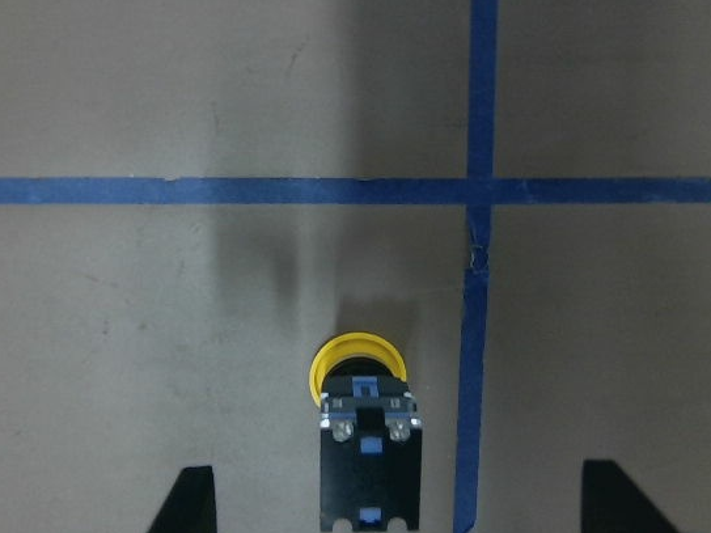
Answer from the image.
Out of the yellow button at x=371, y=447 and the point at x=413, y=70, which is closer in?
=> Going with the yellow button at x=371, y=447.
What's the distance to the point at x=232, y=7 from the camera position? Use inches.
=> About 7.2 inches.
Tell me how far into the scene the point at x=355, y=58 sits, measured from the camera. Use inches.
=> It's 7.4 inches away.
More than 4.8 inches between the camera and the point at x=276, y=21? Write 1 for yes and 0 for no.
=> 1
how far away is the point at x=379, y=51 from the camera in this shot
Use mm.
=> Estimated at 189 millimetres.
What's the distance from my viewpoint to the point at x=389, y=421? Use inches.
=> Approximately 6.4 inches.
